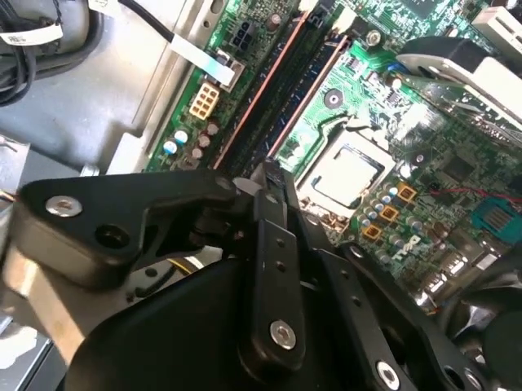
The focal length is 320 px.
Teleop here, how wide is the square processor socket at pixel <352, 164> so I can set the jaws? Approx. 5.5 centimeters
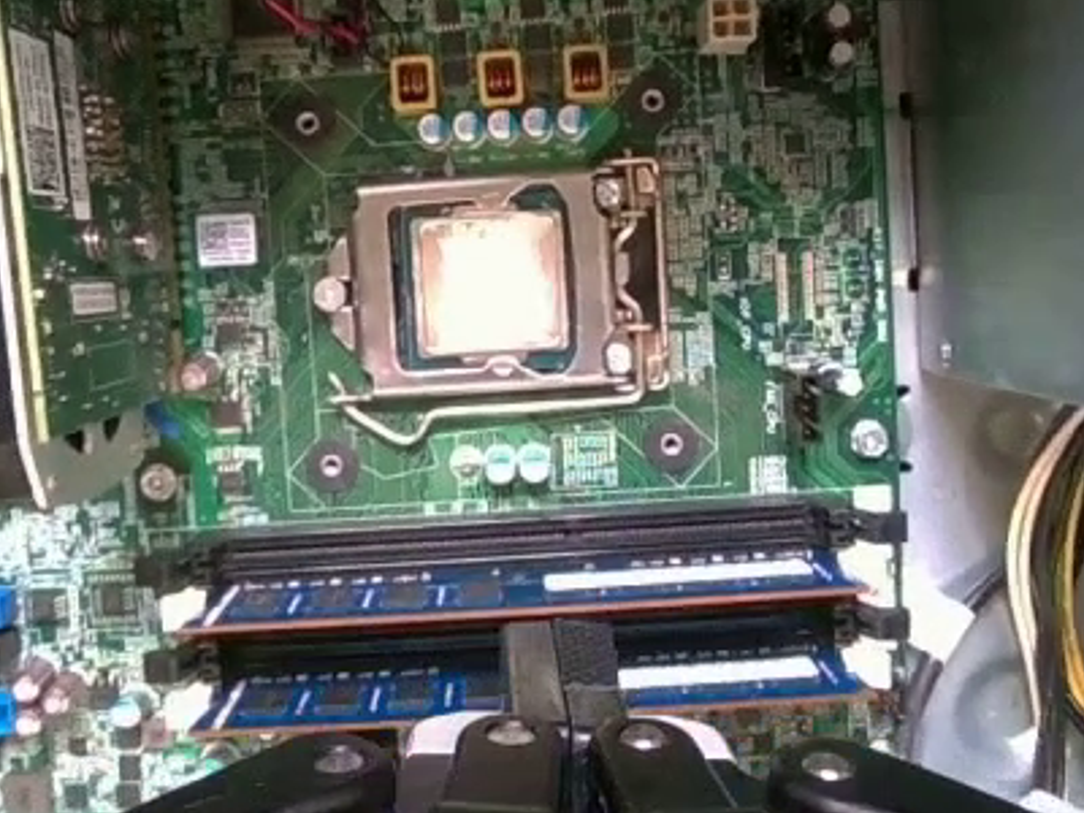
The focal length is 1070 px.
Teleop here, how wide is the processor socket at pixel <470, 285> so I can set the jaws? Approx. 5.1 centimeters
